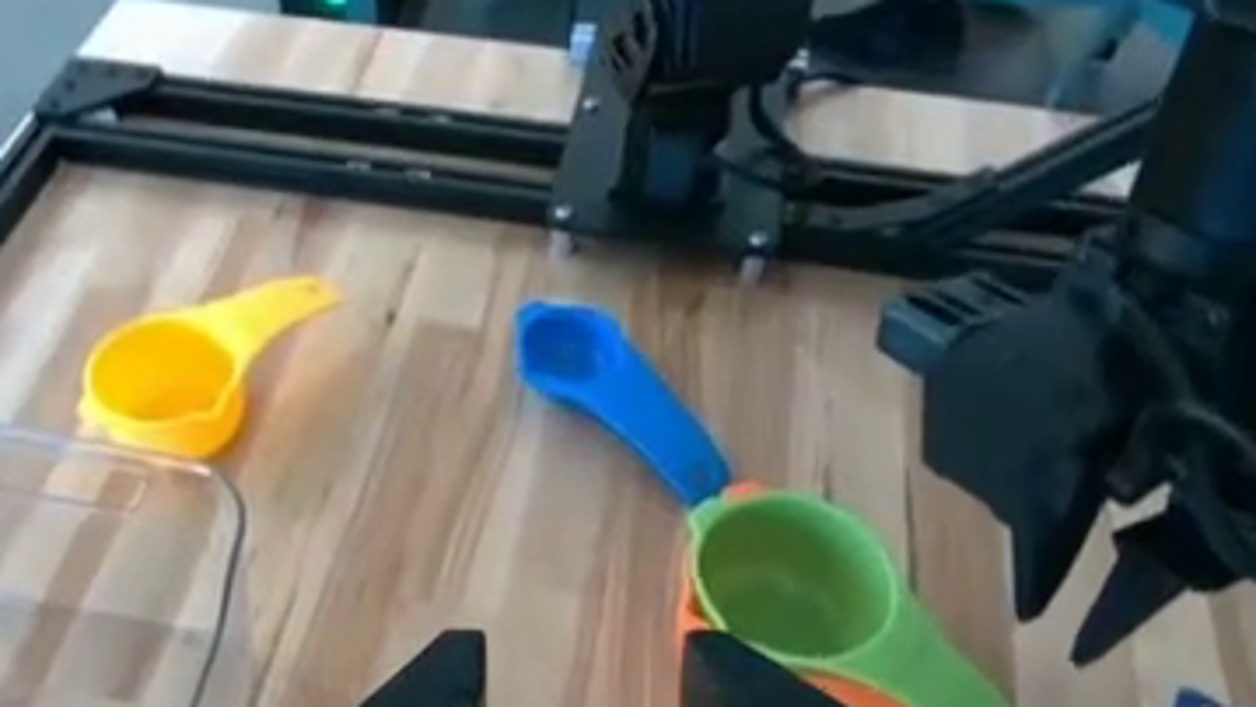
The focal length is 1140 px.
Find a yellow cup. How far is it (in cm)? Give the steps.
Location: (162, 376)
Edge pixels: (195, 306), (233, 438)
Span in the image = √((233 − 195)² + (438 − 306)²) = 137 px
Actual span ≈ 6.8 cm
Distance = focal length × actual span ÷ span in the image = 1140 × 6.8 ÷ 137 = 56.6 cm
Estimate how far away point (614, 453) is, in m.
0.554
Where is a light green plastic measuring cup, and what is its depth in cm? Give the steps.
Location: (802, 589)
Edge pixels: (691, 518), (999, 692)
Span in the image = √((999 − 691)² + (692 − 518)²) = 354 px
Actual span ≈ 13.2 cm
Distance = focal length × actual span ÷ span in the image = 1140 × 13.2 ÷ 354 = 42.5 cm
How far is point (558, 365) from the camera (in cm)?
56.9
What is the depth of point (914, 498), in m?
0.540
